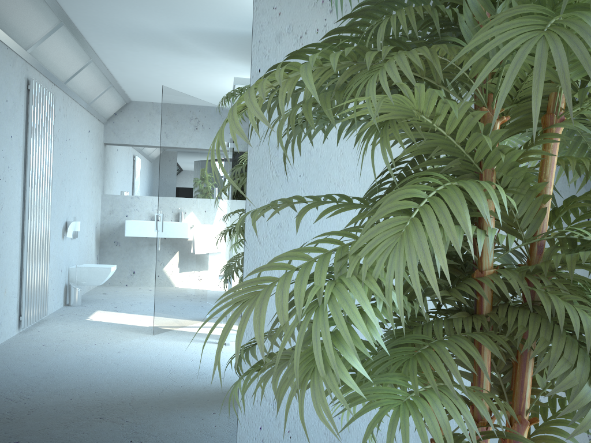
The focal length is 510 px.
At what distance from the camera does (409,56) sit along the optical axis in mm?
656

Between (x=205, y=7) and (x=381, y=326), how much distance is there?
1408 millimetres

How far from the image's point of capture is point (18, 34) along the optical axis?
1758 millimetres

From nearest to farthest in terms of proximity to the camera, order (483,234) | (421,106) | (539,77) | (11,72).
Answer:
(539,77)
(421,106)
(483,234)
(11,72)

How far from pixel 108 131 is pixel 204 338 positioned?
82 cm

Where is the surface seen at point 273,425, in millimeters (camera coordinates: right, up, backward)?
(-80, -754, -1893)

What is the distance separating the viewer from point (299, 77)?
30.4 inches

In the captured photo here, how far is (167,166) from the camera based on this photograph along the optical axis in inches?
72.4

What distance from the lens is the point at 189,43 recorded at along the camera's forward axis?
185 cm

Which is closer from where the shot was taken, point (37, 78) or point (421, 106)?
point (421, 106)

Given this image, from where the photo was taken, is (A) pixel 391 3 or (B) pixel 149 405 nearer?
(A) pixel 391 3

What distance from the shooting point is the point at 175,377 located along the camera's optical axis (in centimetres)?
185

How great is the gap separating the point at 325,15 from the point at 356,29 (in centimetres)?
92

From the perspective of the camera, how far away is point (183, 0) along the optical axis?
1840 mm

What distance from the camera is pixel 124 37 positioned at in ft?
5.94

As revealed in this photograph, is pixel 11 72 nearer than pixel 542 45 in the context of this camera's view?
No

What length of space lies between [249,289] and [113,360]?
134 centimetres

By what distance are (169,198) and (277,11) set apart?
789 millimetres

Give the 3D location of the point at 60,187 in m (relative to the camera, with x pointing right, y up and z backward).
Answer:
(-0.82, 0.12, -1.78)

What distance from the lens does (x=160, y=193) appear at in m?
1.84

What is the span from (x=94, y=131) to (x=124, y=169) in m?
0.17

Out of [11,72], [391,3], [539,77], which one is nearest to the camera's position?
[539,77]

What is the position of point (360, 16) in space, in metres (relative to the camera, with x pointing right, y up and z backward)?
(0.13, 0.42, -1.04)
